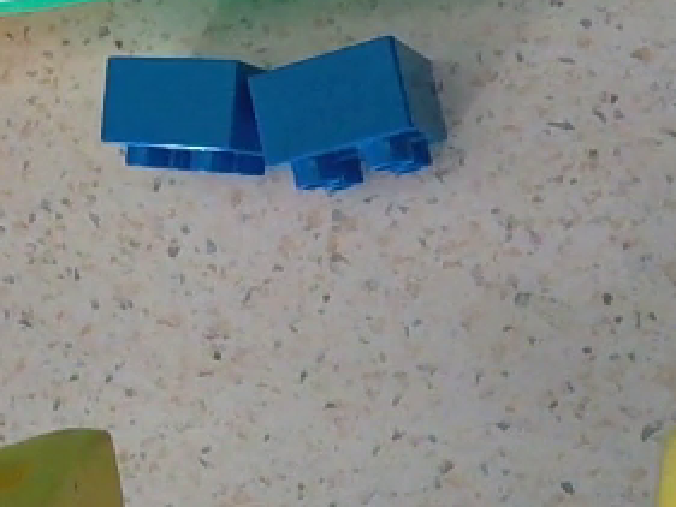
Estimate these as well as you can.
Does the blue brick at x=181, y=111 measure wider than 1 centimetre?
Yes
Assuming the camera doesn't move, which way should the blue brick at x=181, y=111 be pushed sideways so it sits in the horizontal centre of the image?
Right
